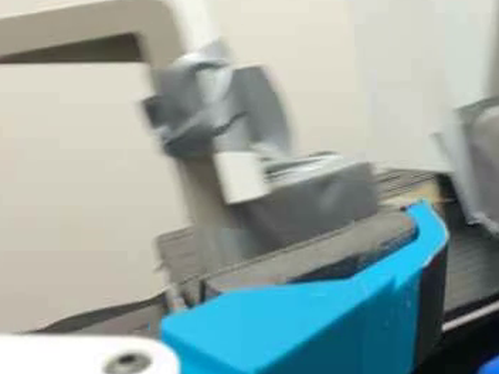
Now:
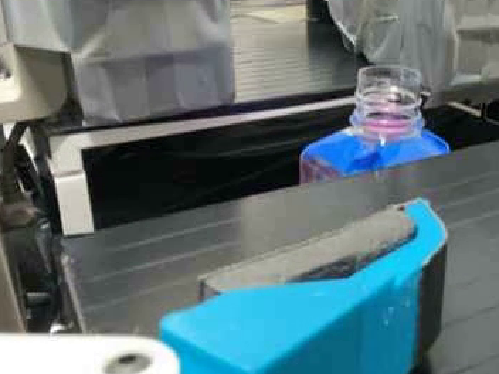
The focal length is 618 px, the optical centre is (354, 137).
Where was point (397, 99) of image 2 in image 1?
out of view
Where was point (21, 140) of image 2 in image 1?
out of view
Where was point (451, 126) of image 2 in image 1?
out of view
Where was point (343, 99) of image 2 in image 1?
out of view
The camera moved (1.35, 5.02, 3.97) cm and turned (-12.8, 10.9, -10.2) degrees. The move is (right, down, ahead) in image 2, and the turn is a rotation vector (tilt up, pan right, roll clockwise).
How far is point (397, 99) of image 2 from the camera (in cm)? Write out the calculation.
Same point in image 1: out of view, so can't triangulate
Depth ≈ 32.4 cm
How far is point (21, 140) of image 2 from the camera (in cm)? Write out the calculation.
Same point in image 1: out of view, so can't triangulate
Depth ≈ 36.6 cm
